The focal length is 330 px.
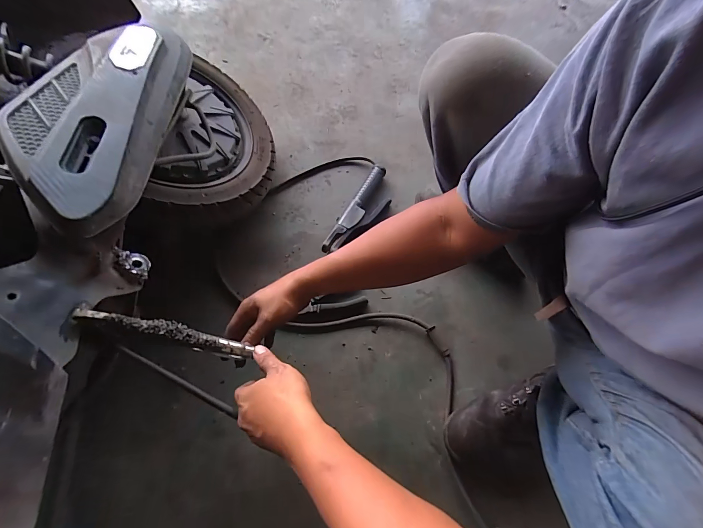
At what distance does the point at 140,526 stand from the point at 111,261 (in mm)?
416

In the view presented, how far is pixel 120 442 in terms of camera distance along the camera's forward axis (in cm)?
55.2

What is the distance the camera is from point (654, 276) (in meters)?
0.217

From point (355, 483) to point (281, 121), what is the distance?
870mm

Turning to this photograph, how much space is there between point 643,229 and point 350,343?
524mm

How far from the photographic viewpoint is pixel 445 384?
0.621m

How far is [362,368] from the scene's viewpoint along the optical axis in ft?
2.105

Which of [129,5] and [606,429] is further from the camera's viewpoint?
[129,5]

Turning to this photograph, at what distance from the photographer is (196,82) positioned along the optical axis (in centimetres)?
71.3

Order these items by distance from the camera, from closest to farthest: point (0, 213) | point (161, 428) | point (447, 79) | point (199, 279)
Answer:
point (447, 79)
point (0, 213)
point (161, 428)
point (199, 279)

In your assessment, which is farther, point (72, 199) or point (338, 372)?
point (338, 372)

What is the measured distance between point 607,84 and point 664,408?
0.872 ft

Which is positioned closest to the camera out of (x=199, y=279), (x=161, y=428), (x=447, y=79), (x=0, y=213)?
(x=447, y=79)

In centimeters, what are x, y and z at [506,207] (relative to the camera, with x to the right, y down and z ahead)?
(14.3, -5.2, 30.1)

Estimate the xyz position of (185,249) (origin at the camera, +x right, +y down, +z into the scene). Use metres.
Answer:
(-0.342, -0.030, 0.672)

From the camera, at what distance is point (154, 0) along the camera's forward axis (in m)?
1.117

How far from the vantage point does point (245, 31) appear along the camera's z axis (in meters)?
1.050

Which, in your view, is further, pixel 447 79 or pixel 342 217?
pixel 342 217

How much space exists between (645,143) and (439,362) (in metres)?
0.516

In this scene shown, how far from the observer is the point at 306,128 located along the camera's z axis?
2.903 ft

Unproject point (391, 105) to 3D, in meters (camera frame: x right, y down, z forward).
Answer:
(0.112, -0.448, 0.925)

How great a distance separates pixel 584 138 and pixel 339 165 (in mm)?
652

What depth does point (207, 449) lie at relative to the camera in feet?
1.927
